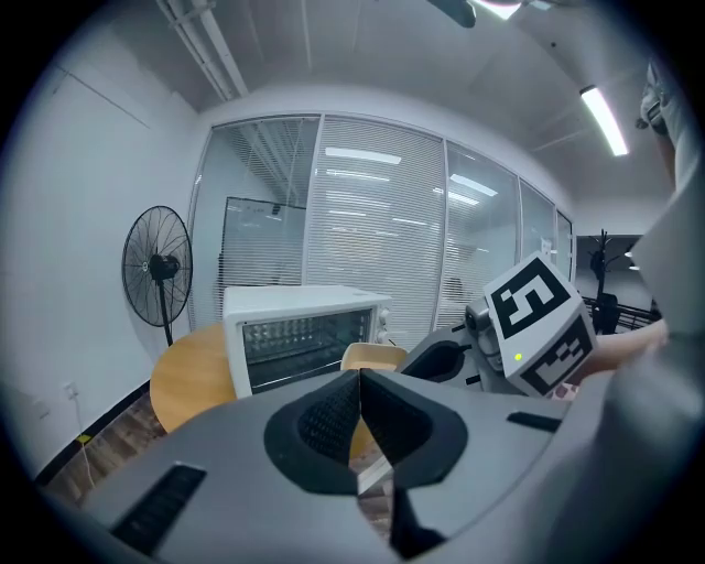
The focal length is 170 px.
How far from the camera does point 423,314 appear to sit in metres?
1.293

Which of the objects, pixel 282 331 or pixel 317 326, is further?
pixel 317 326

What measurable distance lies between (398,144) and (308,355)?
1.596 meters

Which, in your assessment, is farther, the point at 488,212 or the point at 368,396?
the point at 488,212

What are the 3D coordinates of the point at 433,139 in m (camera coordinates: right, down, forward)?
(0.711, -1.293, 1.124)

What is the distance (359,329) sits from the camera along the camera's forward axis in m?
0.483

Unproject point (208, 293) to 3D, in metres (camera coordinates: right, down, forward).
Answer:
(-1.442, 0.099, 1.344)

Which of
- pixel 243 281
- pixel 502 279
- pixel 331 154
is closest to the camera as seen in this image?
pixel 502 279

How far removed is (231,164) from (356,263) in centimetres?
142.1

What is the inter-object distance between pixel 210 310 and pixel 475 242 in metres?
2.587

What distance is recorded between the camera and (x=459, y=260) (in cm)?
126.9

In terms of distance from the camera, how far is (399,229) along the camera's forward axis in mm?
1199

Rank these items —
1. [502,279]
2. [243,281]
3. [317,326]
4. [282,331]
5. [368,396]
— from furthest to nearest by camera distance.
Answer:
[243,281], [317,326], [282,331], [502,279], [368,396]

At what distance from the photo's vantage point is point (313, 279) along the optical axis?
1.188 meters

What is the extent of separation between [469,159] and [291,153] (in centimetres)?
161.7

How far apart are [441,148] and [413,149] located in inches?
11.46

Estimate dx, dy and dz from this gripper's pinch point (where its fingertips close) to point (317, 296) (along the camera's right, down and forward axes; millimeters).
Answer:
(-97, -20, 295)

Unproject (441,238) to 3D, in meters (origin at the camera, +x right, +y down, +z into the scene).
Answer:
(0.706, -0.366, 1.233)

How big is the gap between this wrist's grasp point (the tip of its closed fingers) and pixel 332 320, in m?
0.498

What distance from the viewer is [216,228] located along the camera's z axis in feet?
4.245

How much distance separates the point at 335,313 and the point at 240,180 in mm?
1509

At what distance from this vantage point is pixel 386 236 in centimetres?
119.6

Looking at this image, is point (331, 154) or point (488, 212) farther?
point (488, 212)

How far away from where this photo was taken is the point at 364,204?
115.5 centimetres

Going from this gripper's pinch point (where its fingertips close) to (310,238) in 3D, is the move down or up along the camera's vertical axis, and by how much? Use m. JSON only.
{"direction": "up", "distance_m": 0.379}

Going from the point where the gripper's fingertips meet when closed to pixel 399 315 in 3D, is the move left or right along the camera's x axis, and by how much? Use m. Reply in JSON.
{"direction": "right", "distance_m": 0.351}

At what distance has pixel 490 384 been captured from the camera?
0.300ft
